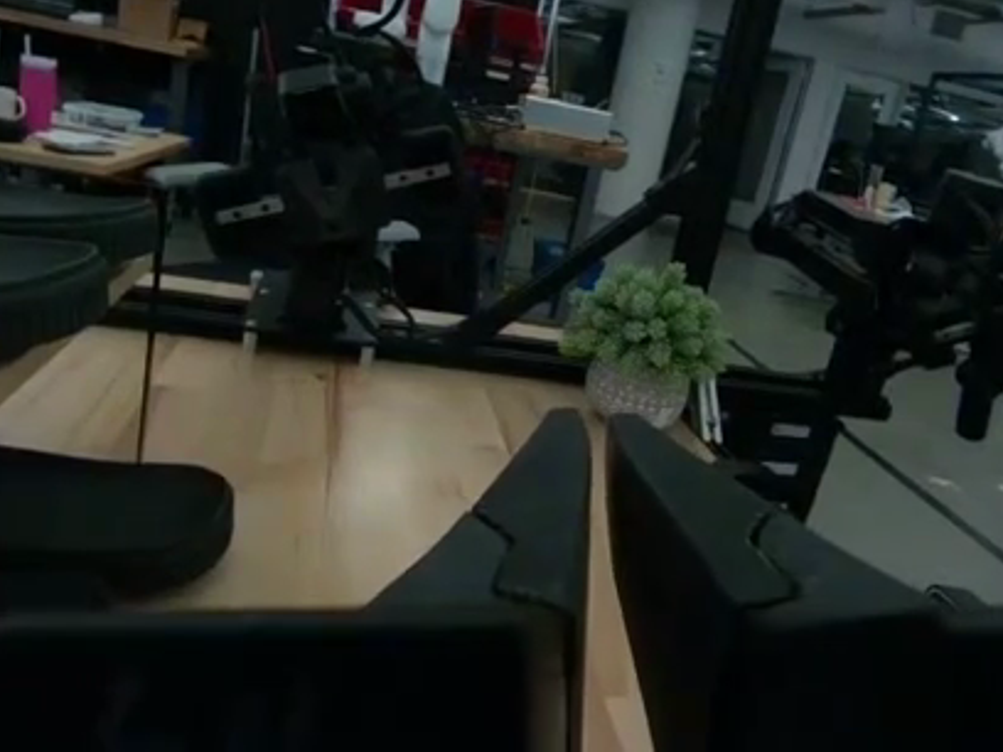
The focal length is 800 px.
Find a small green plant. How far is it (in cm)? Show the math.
Position in the image: (647, 320)
Edge pixels: (569, 321), (719, 321)
Span in the image = 719 - 569 = 150 px
True span ~ 13.5 cm
Distance = focal length * true span / span in the image = 800 * 13.5 / 150 = 72.0 cm
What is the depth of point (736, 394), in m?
0.87
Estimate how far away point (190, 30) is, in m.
4.43
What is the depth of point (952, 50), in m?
4.89
